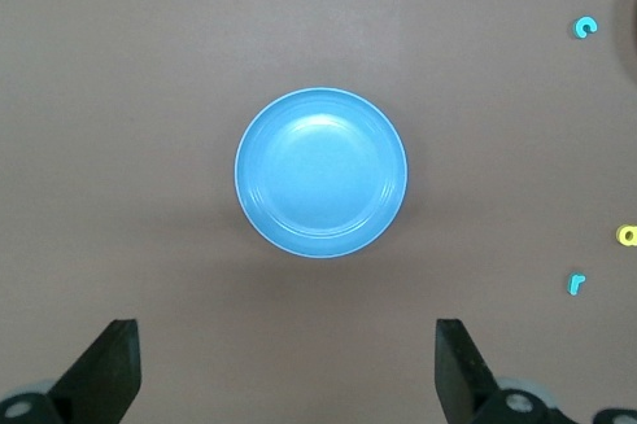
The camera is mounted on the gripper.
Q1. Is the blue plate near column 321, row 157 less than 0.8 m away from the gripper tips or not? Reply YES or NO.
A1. YES

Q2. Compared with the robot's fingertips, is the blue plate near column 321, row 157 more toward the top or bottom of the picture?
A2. top

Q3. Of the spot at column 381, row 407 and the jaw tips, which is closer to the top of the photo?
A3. the jaw tips

